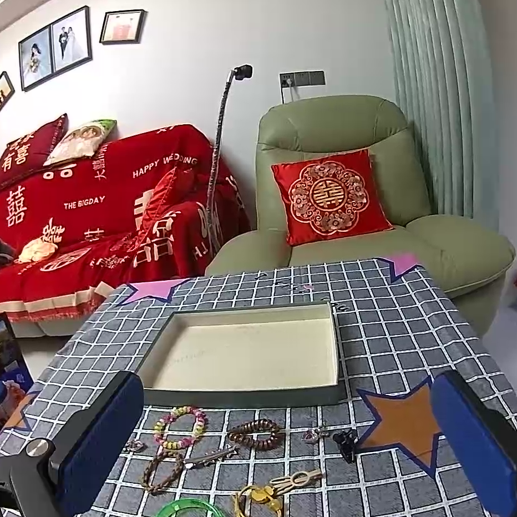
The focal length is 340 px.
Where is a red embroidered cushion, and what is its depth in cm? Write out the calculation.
Location: (330, 197)
Edge pixels: (285, 205), (375, 189)
Size in pixels = sqrt((375 - 285)^2 + (205 - 189)^2) = 91 px
Actual size ≈ 37.2 cm
Distance = focal length * actual size / size in pixels = 340 * 37.2 / 91 = 139.0 cm
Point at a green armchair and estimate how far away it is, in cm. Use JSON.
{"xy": [466, 257], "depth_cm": 92.7}
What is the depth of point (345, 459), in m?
0.331
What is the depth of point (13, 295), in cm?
130.7
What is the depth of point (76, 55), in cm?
161.0
